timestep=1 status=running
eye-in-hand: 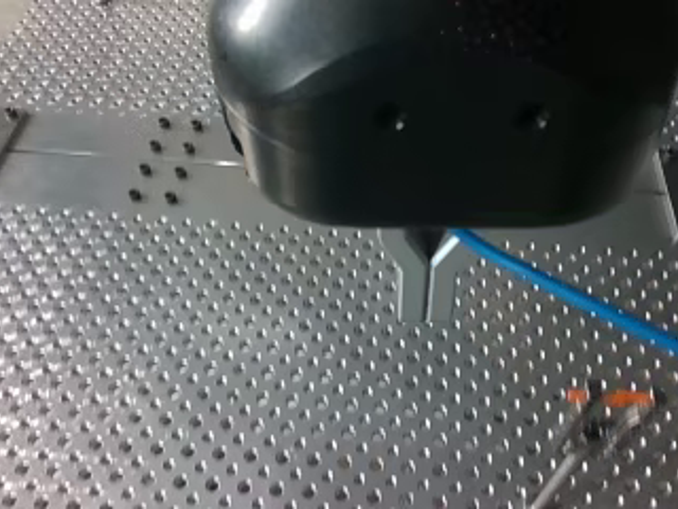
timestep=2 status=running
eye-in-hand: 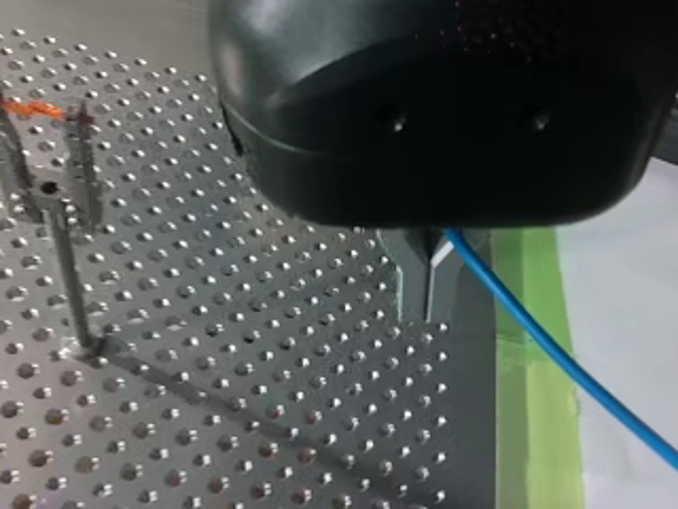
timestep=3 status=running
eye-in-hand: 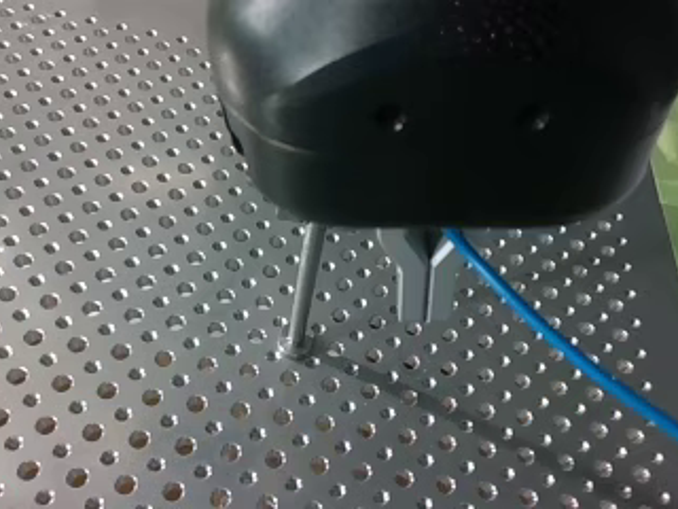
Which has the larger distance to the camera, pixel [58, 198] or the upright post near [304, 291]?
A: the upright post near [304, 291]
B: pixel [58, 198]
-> B
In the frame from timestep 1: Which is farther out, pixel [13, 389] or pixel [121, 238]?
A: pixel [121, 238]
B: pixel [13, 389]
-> A
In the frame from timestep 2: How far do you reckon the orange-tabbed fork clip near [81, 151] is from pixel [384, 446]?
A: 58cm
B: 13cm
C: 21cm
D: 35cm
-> C
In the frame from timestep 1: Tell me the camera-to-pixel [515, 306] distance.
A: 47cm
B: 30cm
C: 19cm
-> A
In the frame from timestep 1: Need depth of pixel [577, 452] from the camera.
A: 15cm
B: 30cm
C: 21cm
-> B
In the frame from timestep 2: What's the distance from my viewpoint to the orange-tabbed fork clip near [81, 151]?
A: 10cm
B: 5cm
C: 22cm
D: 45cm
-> C
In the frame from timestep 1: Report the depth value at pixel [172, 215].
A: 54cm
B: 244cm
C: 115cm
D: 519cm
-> A
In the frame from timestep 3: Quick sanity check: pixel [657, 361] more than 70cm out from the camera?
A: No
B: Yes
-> A
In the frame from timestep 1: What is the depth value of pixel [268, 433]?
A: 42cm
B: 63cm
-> A
